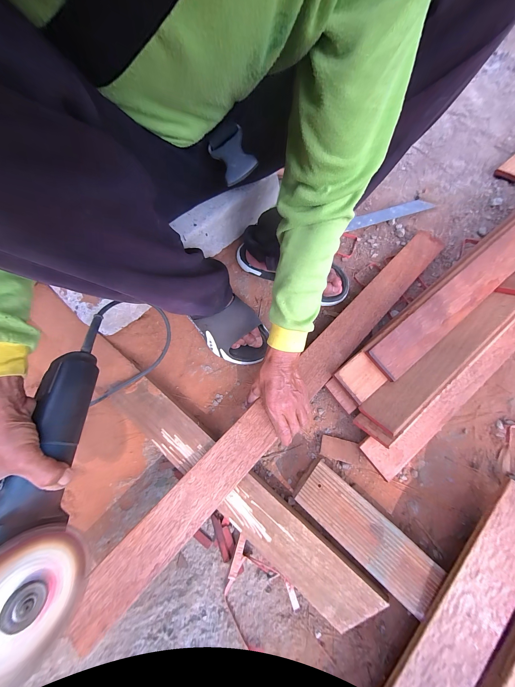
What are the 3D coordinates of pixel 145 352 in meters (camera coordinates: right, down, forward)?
(-0.222, 0.017, 0.466)

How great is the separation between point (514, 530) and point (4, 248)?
57.2 centimetres

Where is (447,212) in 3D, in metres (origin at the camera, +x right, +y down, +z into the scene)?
(0.479, -0.331, 0.591)

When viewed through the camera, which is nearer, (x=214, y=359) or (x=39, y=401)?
(x=39, y=401)

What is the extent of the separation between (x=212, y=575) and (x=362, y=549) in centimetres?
22.6

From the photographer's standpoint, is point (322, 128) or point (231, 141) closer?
point (322, 128)

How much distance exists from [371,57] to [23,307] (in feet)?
1.277

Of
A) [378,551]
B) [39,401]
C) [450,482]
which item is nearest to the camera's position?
[39,401]

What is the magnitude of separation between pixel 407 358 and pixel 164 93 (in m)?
0.448

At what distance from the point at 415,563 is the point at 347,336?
33.9 cm

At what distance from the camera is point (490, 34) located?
0.715 ft

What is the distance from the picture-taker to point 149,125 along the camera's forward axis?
8.87 inches

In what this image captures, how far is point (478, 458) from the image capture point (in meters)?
0.406

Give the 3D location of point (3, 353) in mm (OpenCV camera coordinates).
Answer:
(-258, 10, 238)

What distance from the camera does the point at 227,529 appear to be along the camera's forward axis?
0.372m

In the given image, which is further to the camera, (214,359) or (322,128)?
(214,359)

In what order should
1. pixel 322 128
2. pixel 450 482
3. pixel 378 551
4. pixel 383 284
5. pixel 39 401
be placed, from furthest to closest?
1. pixel 383 284
2. pixel 450 482
3. pixel 378 551
4. pixel 39 401
5. pixel 322 128

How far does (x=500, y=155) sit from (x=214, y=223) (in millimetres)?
820

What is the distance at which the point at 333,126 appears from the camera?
0.196 m

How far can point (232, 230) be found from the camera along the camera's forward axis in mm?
524

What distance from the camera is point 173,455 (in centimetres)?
37.6

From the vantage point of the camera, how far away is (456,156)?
25.51 inches

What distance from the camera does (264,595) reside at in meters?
0.349
